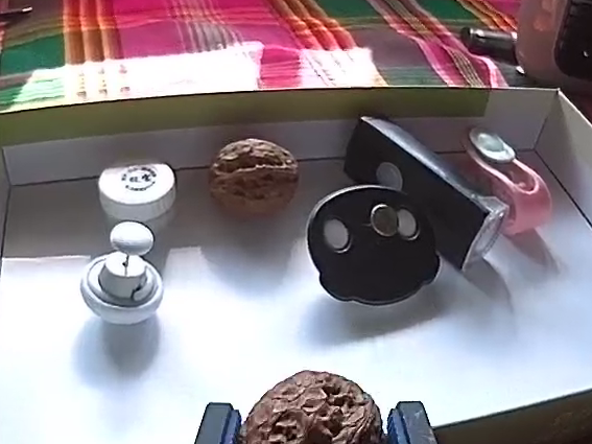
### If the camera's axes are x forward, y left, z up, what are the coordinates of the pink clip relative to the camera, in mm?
(251, -74, 38)

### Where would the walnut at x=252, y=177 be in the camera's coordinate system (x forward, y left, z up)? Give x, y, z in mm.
(221, 21, 28)

